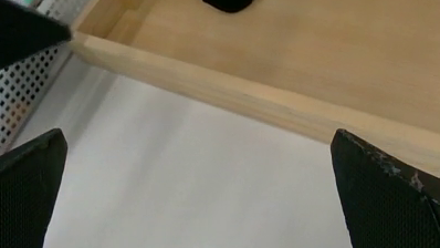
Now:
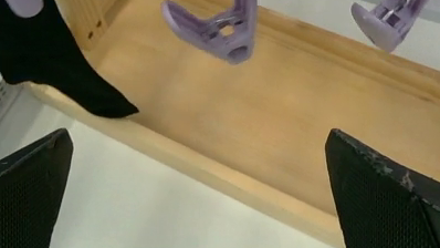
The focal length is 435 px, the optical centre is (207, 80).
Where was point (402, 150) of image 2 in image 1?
out of view
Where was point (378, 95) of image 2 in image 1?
out of view
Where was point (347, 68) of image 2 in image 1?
out of view
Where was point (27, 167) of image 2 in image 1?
on the gripper
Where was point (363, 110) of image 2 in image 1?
out of view
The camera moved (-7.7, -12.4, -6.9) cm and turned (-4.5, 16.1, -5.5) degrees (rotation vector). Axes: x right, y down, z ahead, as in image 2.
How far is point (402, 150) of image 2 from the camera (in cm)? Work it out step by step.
Match in image 1: out of view, so can't triangulate
Estimated depth ≈ 52.0 cm
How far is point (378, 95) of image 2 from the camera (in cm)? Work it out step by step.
Match in image 1: out of view, so can't triangulate
Estimated depth ≈ 55.7 cm
